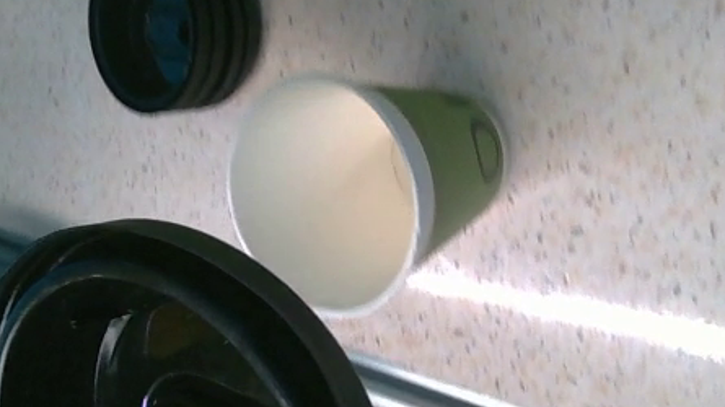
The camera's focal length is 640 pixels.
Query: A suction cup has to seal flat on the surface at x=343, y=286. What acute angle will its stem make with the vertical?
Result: 70 degrees
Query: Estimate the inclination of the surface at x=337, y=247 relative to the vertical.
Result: 6 degrees
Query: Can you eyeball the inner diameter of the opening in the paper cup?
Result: 8.0 centimetres
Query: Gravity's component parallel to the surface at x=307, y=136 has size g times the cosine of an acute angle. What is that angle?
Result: 4 degrees
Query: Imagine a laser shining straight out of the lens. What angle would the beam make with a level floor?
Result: 53 degrees
